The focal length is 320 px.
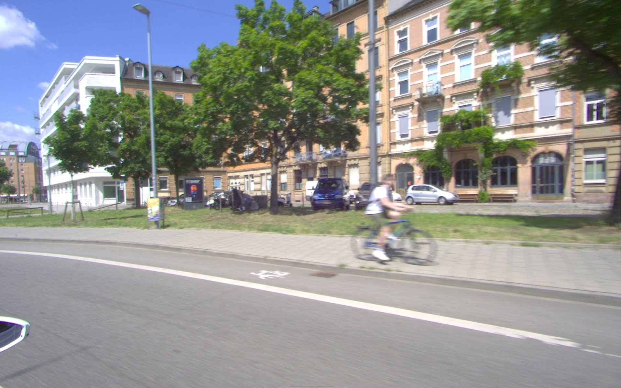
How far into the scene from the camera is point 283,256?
25.0ft

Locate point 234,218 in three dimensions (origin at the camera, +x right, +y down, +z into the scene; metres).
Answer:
(-3.93, 0.90, 16.31)

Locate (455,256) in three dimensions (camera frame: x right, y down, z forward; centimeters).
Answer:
(306, 116, 670)

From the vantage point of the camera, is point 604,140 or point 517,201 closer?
point 604,140

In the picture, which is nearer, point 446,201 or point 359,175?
point 446,201

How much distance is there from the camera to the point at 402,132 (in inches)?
1120

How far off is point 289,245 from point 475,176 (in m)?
26.2

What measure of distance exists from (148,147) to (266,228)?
15.9 metres

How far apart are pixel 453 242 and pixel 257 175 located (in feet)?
118

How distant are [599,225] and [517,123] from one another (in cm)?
1739

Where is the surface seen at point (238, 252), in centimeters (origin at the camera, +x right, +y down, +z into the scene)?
(-186, 131, 823)

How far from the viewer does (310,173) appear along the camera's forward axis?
36126mm

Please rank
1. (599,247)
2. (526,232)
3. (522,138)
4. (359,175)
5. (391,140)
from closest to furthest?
(599,247) → (526,232) → (522,138) → (391,140) → (359,175)

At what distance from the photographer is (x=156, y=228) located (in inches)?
524

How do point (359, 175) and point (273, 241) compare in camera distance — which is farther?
point (359, 175)

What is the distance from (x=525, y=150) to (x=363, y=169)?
13314 mm

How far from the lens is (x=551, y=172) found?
900 inches

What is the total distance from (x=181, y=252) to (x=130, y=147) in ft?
73.1

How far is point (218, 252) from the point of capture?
8.39 meters

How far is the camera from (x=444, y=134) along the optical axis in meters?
24.7

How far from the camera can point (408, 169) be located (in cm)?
3137

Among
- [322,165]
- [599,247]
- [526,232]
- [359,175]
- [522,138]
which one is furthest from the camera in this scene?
[322,165]

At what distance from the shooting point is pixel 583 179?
2021 cm
